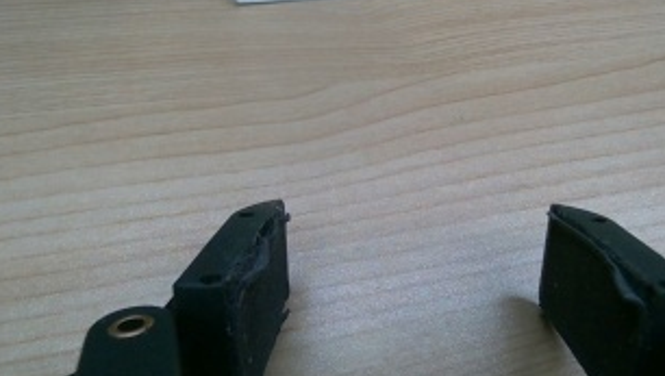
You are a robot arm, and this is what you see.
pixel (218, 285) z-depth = 7 centimeters
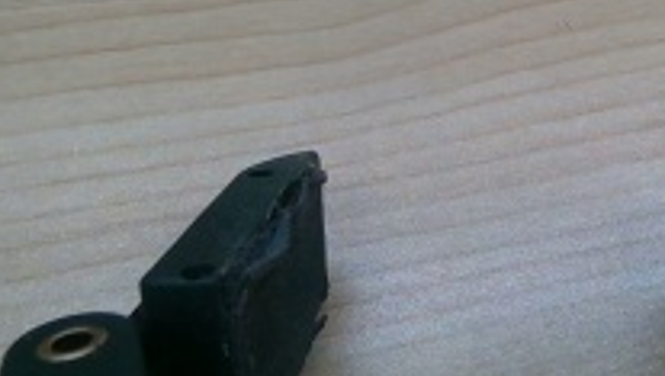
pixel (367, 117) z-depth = 13 centimeters
